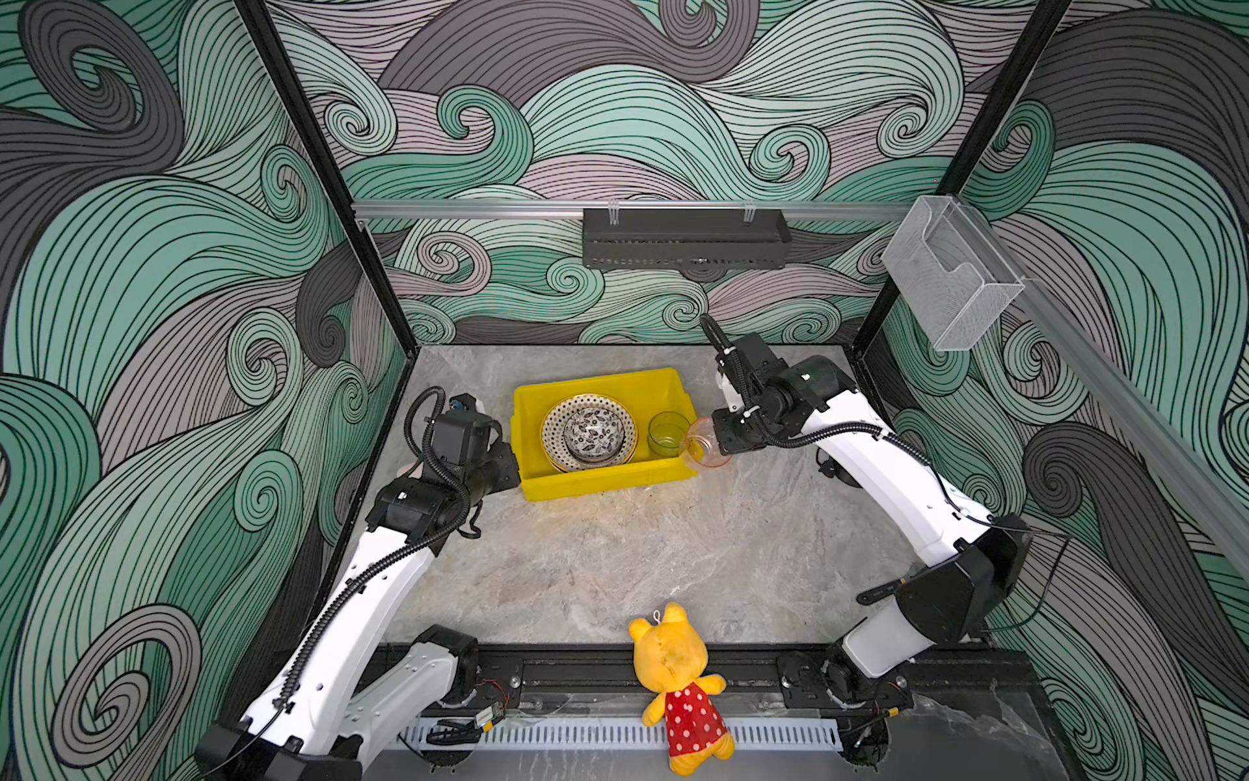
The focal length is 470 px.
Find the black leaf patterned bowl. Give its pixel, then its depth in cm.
(592, 434), 96.1 cm
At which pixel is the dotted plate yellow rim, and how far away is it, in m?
(583, 432), 0.959 m
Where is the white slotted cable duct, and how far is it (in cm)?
(786, 733), 71.2 cm
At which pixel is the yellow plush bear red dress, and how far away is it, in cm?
(671, 657), 70.3 cm
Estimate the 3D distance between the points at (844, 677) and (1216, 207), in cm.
71.1
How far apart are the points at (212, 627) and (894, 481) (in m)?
0.897
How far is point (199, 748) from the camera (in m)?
0.366
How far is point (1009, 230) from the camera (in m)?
0.806
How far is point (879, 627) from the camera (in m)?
0.573
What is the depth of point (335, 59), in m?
0.778
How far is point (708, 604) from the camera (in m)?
0.834
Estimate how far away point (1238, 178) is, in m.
0.516
